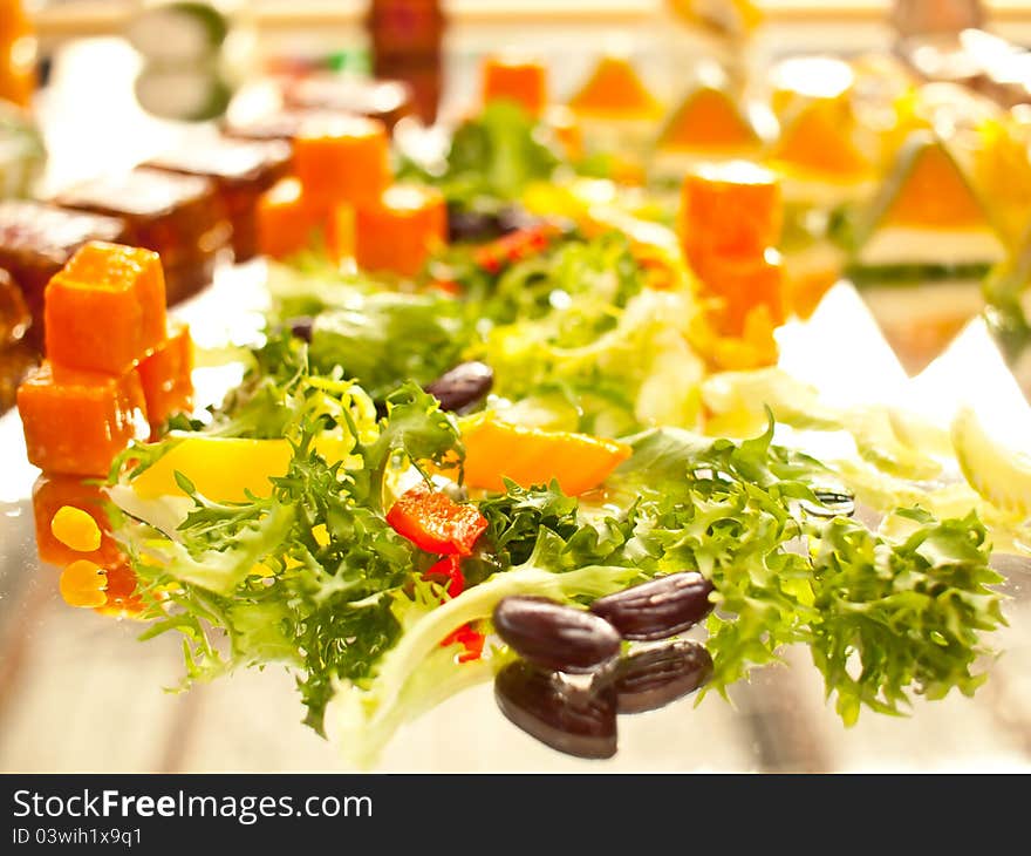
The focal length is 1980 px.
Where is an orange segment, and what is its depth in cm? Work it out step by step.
Location: (537, 456)
Edge pixels: (465, 452), (627, 457)
Size in pixels = sqrt((627 - 465)**2 + (457 - 452)**2) = 162 px
Actual size ~ 2.8 cm
Distance from the camera = focal length * actual size / size in pixels = 1980 * 2.8 / 162 = 34.2 cm
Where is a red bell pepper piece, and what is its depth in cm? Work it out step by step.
Location: (436, 522)
Edge pixels: (391, 507), (482, 534)
Size in pixels = sqrt((482 - 391)**2 + (534 - 507)**2) = 95 px
Actual size ~ 1.5 cm
Distance from the camera = focal length * actual size / size in pixels = 1980 * 1.5 / 95 = 31.3 cm
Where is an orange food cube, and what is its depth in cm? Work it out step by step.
Location: (106, 308)
Edge pixels: (67, 366), (144, 250)
Size in pixels = sqrt((144 - 67)**2 + (366 - 250)**2) = 139 px
Actual size ~ 2.5 cm
Distance from the camera = focal length * actual size / size in pixels = 1980 * 2.5 / 139 = 35.6 cm
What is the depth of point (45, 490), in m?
0.359
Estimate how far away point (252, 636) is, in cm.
30.5
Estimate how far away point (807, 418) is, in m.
0.379
